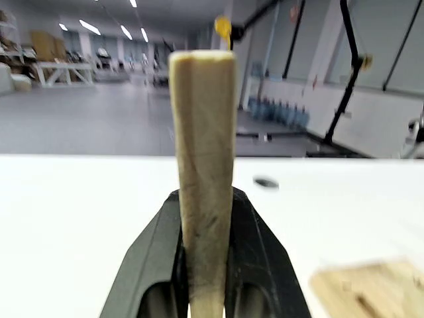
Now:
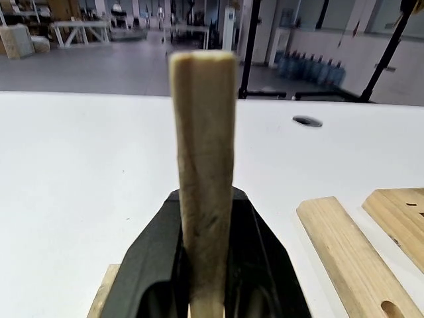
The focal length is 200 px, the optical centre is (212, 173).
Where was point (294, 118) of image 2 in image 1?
[254, 179]
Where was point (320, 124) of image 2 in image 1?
[276, 185]
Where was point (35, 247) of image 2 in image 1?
out of view
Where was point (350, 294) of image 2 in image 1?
out of view
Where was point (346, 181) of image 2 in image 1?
[296, 253]
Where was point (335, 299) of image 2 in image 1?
out of view
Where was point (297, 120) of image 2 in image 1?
[257, 181]
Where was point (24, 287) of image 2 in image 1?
out of view
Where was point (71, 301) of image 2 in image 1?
out of view
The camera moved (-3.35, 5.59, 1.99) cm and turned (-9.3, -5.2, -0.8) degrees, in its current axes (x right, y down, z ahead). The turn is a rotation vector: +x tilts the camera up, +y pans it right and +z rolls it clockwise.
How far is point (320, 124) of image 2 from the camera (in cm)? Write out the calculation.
In image 1: (276, 185)
Lens distortion: small
With the camera's turn undone = (276, 185) rotated by (9.3, 5.2, 0.8) degrees = (297, 153)
Parallax in y = 153 - 124 = 29 px
Pixels from centre = 153 - 173 = -20 px
Depth = (focal length · move down - pixels from centre · move ahead) / parallax = (200 · 5.59 - (-20) · 1.99) / 29 = (1118 - (-39.8)) / 29 = 1157.8 / 29 = 39.9 cm
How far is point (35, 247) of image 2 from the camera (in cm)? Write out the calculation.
In image 1: out of view, so can't triangulate
Estimated depth ≈ 16.4 cm
